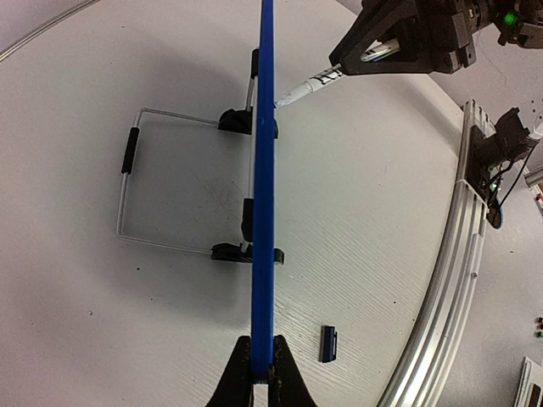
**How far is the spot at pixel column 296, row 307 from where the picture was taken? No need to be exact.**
12 in

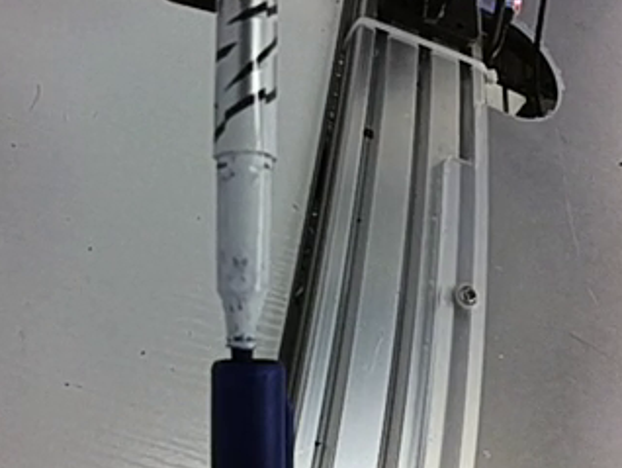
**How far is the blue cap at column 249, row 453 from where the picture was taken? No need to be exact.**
4 in

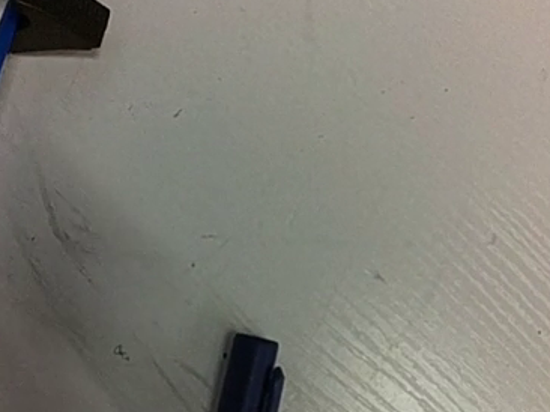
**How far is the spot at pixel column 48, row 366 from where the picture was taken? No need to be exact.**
5 in

